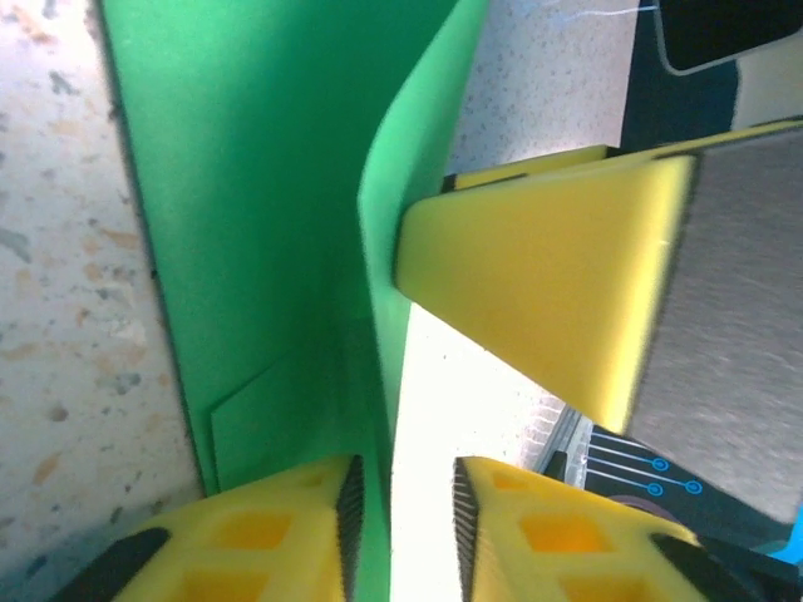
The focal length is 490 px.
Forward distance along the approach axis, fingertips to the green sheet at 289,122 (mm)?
Something like 17mm.
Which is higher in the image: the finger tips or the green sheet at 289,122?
In the image, the green sheet at 289,122 appears higher than the finger tips.
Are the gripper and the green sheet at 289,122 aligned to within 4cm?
no
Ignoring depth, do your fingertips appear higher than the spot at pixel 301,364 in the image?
No.
